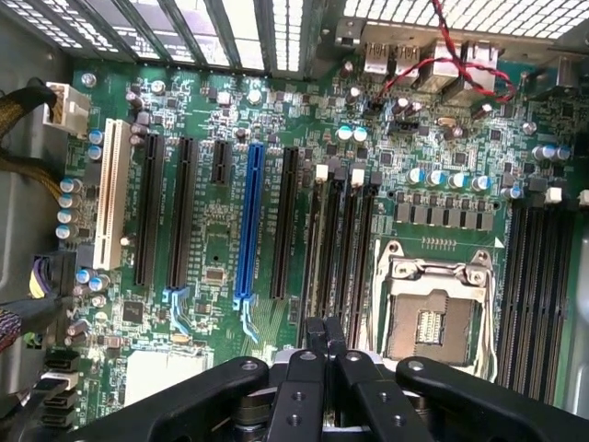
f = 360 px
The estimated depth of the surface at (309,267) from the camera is 8.6 inches.
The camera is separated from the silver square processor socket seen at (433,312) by 8.7 inches.
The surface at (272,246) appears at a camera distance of 8.7 inches.
